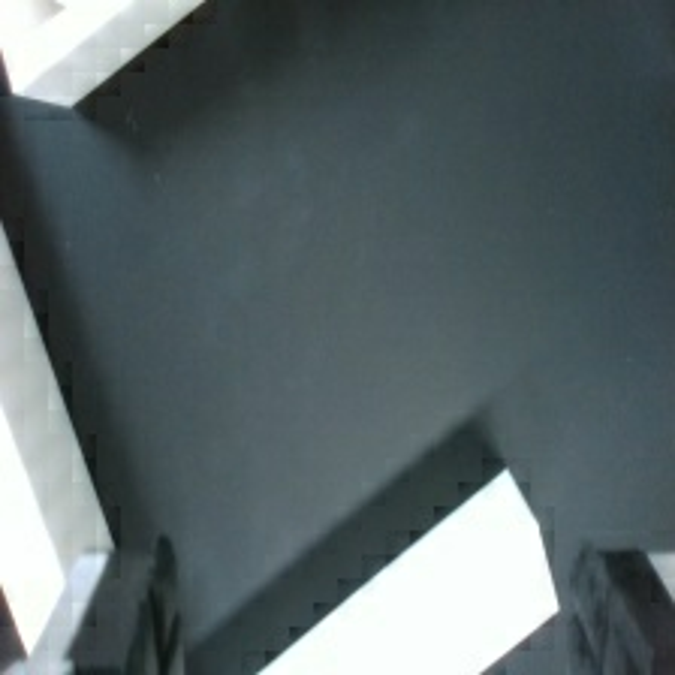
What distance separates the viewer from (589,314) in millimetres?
185

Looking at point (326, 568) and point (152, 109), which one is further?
point (326, 568)

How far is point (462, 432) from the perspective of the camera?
0.622 ft

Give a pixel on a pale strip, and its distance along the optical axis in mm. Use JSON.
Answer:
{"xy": [31, 393], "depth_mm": 170}

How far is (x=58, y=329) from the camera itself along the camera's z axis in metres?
0.183

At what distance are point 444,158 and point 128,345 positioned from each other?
5.00 inches

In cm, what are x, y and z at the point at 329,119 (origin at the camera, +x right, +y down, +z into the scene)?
(-0.5, -4.4, 17.6)

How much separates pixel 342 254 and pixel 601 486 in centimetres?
11.7

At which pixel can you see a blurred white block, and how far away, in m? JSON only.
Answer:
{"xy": [483, 574], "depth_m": 0.169}

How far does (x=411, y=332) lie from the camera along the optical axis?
0.185 metres

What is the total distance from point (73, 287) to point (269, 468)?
83 millimetres

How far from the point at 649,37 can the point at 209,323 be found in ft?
0.571

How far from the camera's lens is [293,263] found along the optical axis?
182 millimetres

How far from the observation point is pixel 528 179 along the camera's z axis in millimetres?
179

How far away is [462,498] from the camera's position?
0.632 ft

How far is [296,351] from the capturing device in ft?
0.608

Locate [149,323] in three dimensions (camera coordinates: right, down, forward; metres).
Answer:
(-0.074, -0.002, 0.183)
